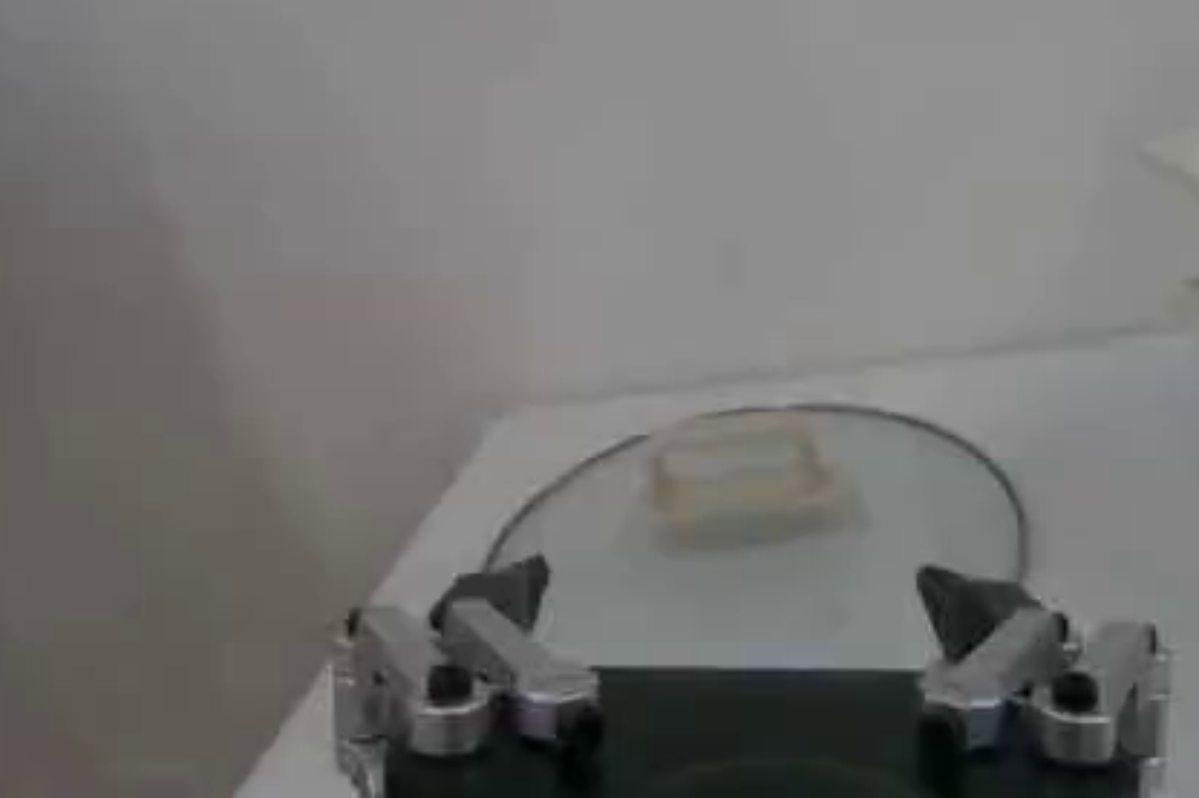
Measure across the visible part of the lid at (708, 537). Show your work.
Physical span ≈ 29.0 cm
Edges: (502, 537), (1024, 537)
Span in the image = 1024 - 502 = 522 px
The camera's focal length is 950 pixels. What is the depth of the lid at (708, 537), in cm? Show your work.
Distance from the camera = focal length · physical span / span in the image = 950 · 29.0 / 522 = 52.8 cm
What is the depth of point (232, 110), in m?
0.670
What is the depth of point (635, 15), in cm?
60.1
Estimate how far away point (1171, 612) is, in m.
0.395
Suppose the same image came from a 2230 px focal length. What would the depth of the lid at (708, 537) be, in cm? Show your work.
Distance from the camera = focal length · physical span / span in the image = 2230 · 29.0 / 522 = 123.9 cm
